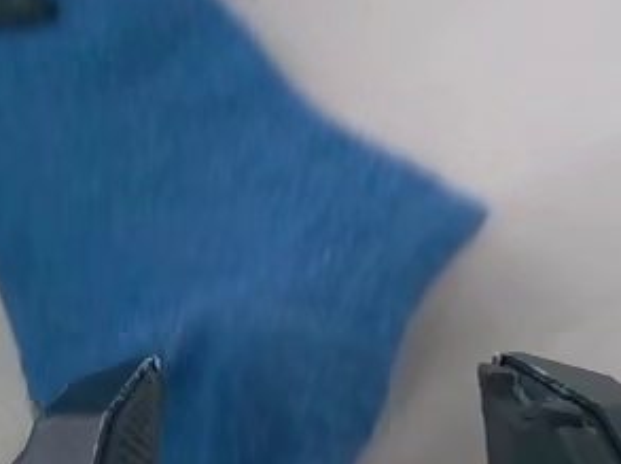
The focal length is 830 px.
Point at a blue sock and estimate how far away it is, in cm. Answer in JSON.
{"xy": [153, 193], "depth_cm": 16.9}
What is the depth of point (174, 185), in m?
0.17
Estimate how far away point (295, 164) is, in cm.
17.1
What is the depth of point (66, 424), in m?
0.08
